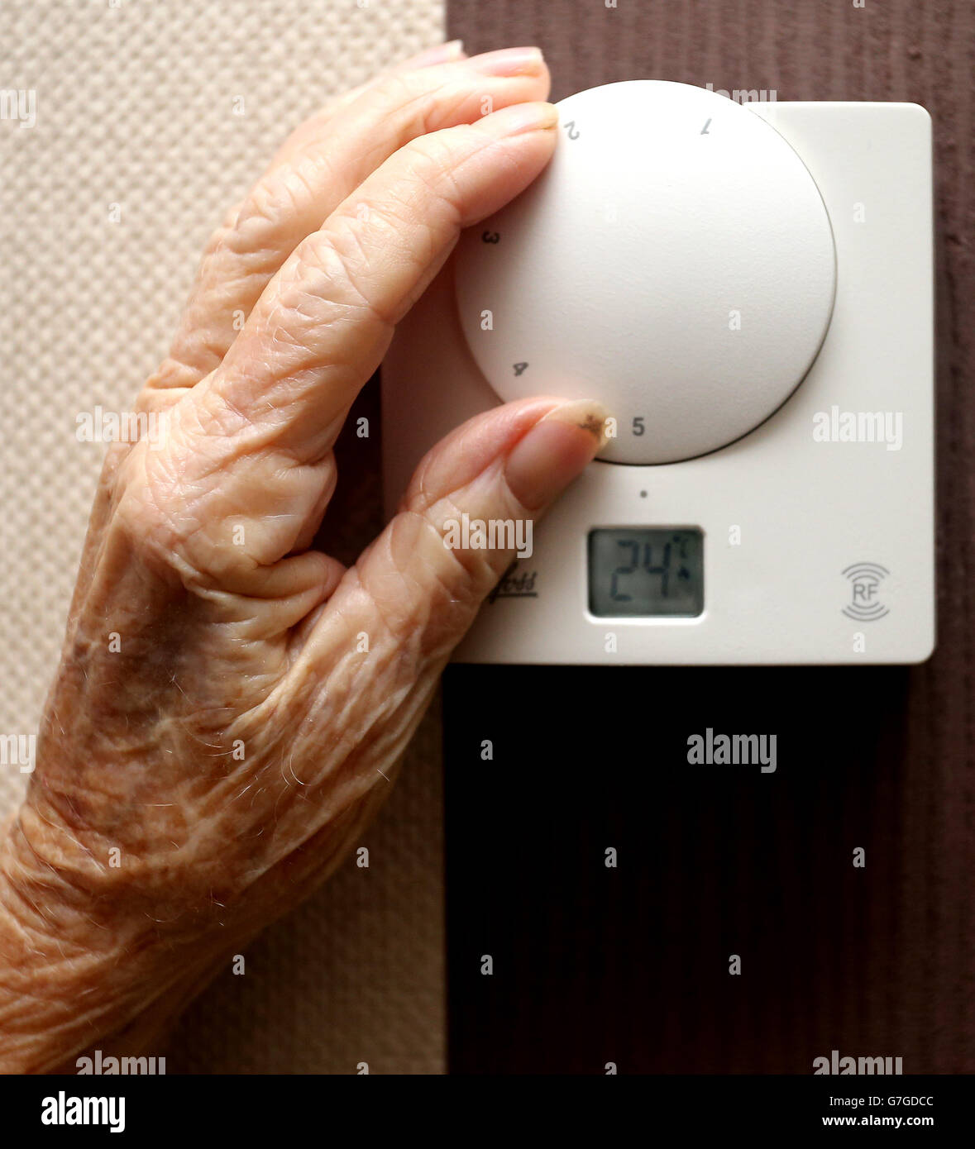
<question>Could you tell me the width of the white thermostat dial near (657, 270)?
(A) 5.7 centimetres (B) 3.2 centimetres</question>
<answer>(A)</answer>
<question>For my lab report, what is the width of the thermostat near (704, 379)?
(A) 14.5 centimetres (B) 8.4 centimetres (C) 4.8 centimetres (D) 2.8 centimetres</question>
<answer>(B)</answer>
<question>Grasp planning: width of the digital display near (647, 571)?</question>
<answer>1.8 centimetres</answer>
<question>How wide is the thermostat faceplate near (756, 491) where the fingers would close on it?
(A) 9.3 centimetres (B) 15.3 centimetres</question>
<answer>(A)</answer>
